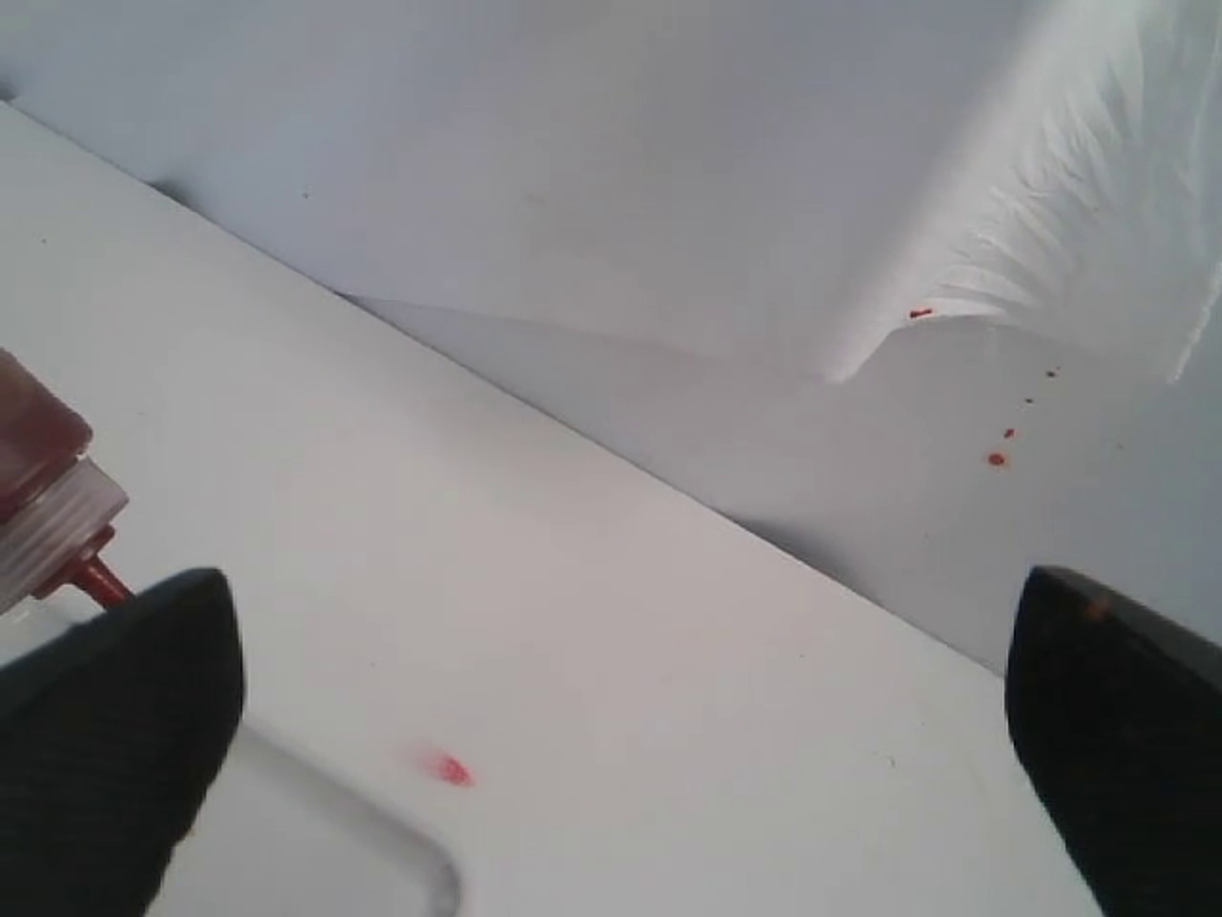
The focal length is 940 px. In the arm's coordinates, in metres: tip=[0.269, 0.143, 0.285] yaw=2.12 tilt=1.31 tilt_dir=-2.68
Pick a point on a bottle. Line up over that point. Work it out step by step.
Bottle: at (62, 505)
Going straight down, the gripper lands: below the image
Offset right in the image ≈ -0.123 m
Offset up in the image ≈ 0.135 m
Image right, in the arm's axes = (cos(yaw), sin(yaw)) = (cos(2.12), sin(2.12)) = (-0.522, 0.853)
Image up, in the arm's axes = (-sin(yaw), cos(yaw)) = (-0.853, -0.522)
Move = offset right × image right + offset up × image up = -0.123 × (-0.522, 0.853) + 0.135 × (-0.853, -0.522) = (-0.051, -0.175) m
Target = tip + move = (0.269, 0.143) + (-0.051, -0.175) = (0.218, -0.032) m
Length of the move = √((-0.051)² + (-0.175)²) = 0.182 m
Already lined up (within 0.02 m)? 0.182 ≥ 0.02, so no
